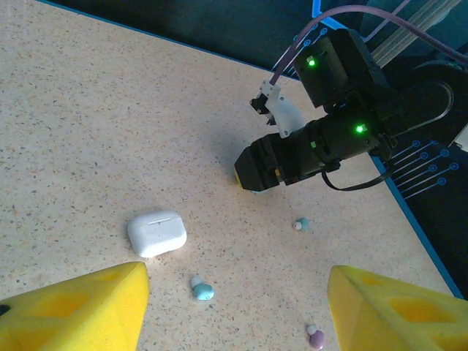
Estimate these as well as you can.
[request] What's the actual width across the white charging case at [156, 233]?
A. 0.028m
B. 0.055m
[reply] B
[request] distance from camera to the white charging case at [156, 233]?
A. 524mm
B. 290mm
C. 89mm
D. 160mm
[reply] B
